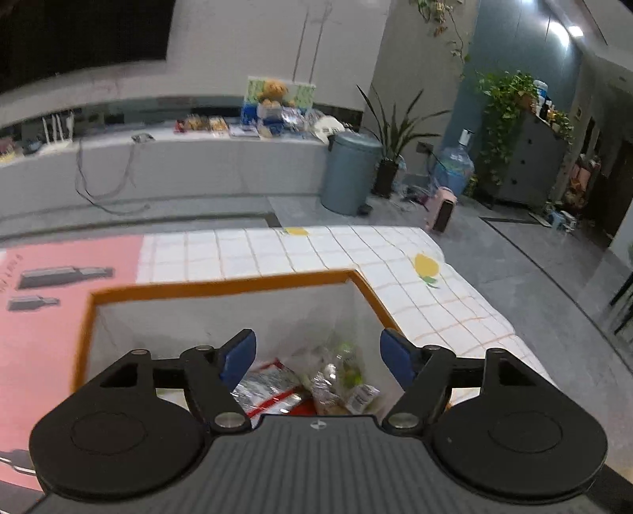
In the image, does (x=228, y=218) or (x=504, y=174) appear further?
(x=504, y=174)

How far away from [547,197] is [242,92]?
315.7 centimetres

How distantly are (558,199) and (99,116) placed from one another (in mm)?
4715

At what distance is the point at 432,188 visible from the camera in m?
2.01

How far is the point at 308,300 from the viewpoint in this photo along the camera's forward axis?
24.3cm

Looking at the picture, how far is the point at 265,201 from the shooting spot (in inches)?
56.49

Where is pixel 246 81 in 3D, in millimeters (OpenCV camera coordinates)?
(-365, -945, 1288)

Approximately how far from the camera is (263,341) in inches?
10.09

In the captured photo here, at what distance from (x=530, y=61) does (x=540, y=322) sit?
233.7 centimetres

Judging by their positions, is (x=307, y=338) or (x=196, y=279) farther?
(x=196, y=279)

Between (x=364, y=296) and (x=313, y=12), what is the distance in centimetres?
162.2

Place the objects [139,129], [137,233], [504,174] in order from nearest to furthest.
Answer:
[137,233], [139,129], [504,174]

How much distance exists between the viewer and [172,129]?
1.25 metres

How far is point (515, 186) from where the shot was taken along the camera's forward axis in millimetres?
2120

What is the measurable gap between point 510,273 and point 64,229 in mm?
2225

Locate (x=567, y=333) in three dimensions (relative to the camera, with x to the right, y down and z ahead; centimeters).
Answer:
(123.7, 33.9, 104.7)

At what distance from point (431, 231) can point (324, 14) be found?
4.401 feet

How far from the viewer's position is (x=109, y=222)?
3.513 ft

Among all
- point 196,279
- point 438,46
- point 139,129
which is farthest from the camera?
point 438,46

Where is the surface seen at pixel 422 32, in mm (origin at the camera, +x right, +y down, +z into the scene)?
(667, -1469, 1355)

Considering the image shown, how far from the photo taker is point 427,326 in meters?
0.36

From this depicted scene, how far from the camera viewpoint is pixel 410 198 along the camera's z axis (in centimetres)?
184.0

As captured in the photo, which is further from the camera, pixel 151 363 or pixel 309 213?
pixel 309 213
